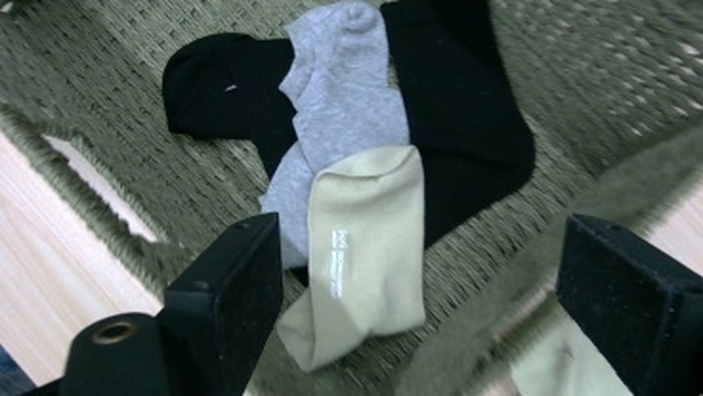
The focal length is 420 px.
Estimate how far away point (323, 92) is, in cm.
26.4
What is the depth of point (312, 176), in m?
0.260
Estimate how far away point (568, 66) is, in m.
0.274
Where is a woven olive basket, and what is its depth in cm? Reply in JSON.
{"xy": [648, 75], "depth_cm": 22.7}
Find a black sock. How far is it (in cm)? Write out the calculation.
Position in the image: (470, 134)
Edge pixels: (409, 121), (514, 101)
Apparent span = √((514 − 409)² + (121 − 101)²) = 107 px
Physical span ≈ 7.3 cm
Distance from the camera = focal length × physical span ÷ apparent span = 420 × 7.3 ÷ 107 = 28.7 cm
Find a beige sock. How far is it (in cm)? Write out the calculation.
Position in the image: (362, 301)
Edge pixels: (350, 157), (350, 349)
Apparent span = 349 − 157 = 192 px
Physical span ≈ 11.4 cm
Distance from the camera = focal length × physical span ÷ apparent span = 420 × 11.4 ÷ 192 = 24.9 cm
